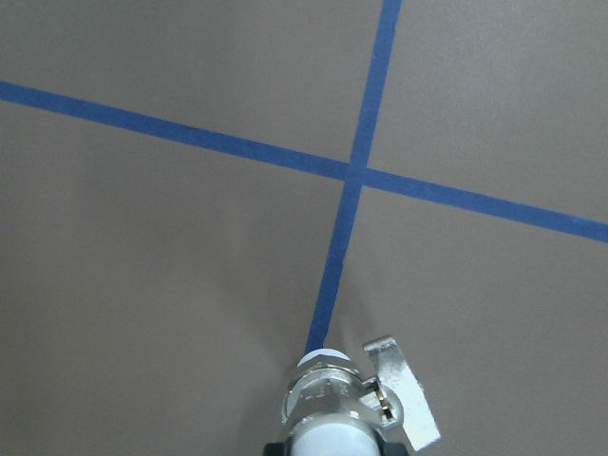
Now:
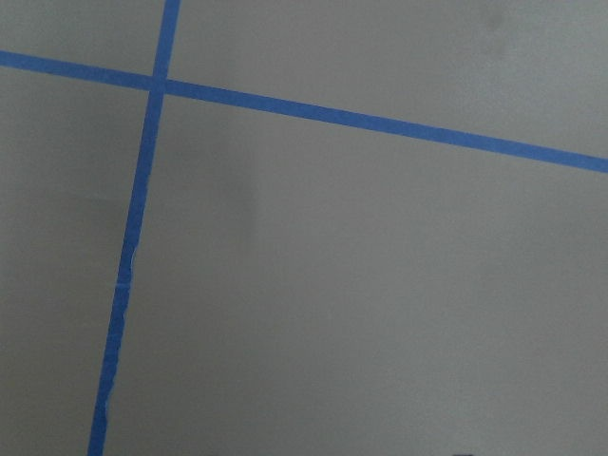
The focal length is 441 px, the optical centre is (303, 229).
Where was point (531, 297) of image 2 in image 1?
[98, 307]
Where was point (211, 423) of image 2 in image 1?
out of view
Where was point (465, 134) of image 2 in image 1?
[26, 89]
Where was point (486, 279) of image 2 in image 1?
[40, 279]
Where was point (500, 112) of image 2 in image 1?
[74, 63]
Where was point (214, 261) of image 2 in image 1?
out of view
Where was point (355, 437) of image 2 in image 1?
out of view
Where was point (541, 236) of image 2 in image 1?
[116, 228]
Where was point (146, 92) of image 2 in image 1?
out of view
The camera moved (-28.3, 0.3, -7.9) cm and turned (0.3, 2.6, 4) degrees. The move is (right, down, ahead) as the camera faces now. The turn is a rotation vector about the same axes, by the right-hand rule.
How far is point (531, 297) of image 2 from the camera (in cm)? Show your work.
In image 1: (98, 307)
Lens distortion: small
Without the rotation = (98, 307) rotated by (-0.3, -2.6, -4) degrees = (79, 326)
Shift in x = 79 − 531 = -452 px
Pixels from centre = 79 − 303 = -224 px
Depth = (focal length × move right − pixels from centre × move ahead) ÷ shift = (441 × (-28.3) − (-224) × (-7.9)) ÷ (-452) = (-12480.3 − 1769.6) ÷ (-452) = -14249.9 ÷ (-452) = 31.5 cm
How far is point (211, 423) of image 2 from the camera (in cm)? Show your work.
In image 1: out of view, so can't triangulate
Estimated depth ≈ 30.2 cm
